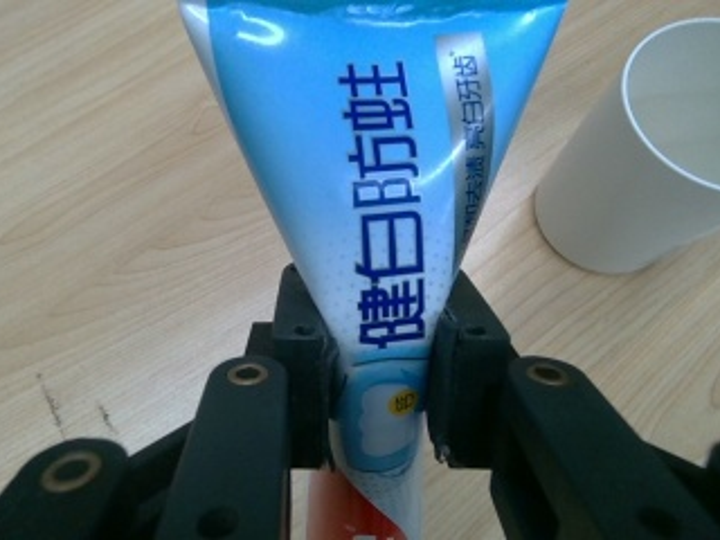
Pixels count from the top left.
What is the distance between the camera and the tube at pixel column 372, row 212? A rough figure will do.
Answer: 8 centimetres.
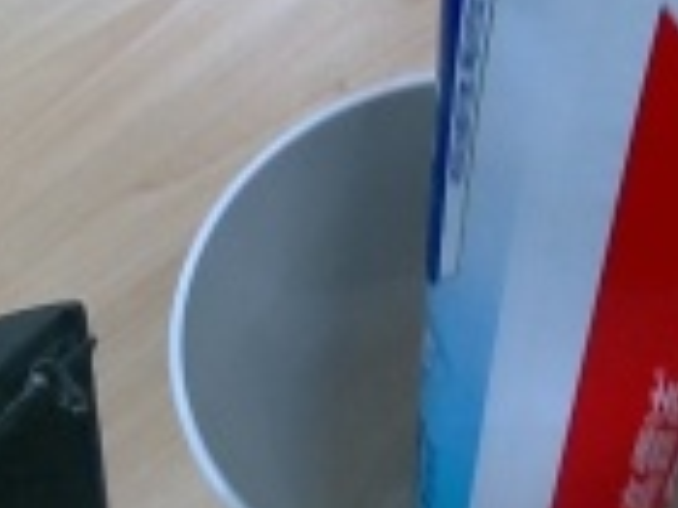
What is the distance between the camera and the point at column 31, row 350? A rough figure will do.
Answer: 9 centimetres.
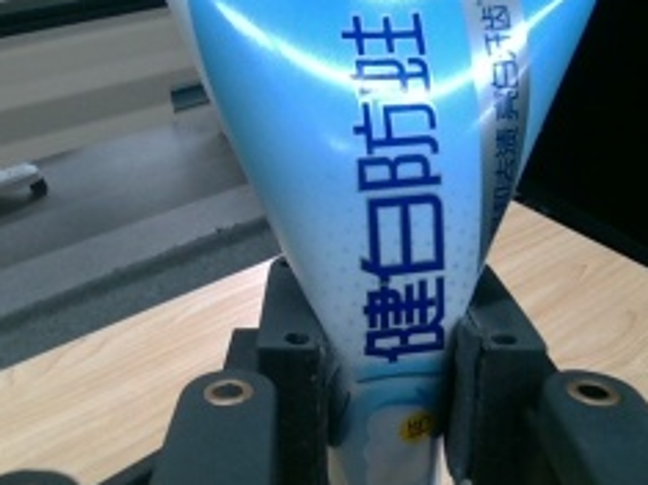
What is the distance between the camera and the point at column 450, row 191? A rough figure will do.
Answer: 8 centimetres.
